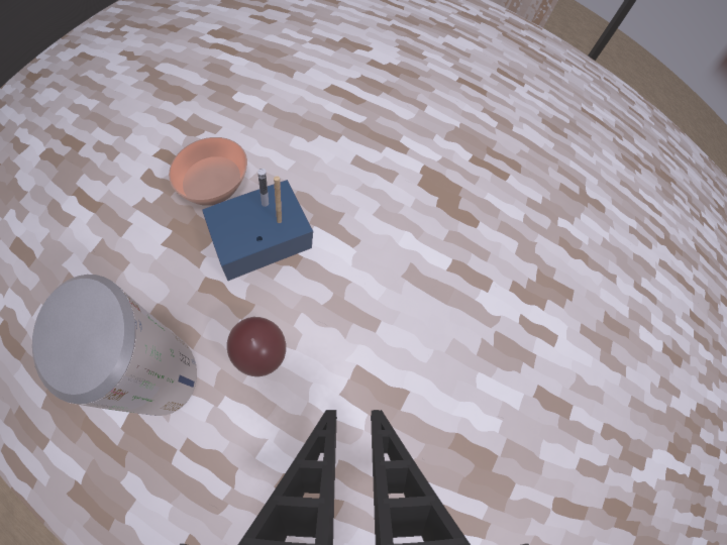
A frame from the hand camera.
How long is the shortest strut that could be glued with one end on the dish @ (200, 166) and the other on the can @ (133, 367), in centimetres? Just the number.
11.1
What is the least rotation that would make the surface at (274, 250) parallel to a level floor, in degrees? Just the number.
89
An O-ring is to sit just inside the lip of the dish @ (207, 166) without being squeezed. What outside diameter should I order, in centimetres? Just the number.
7.1
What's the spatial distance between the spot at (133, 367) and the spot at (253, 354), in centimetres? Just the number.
9.0
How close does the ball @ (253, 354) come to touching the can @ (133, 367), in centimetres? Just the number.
2.9
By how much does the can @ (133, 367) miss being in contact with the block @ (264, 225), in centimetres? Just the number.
6.1
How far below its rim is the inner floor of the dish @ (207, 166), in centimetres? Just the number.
1.9
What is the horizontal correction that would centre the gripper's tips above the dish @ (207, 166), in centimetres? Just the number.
23.6
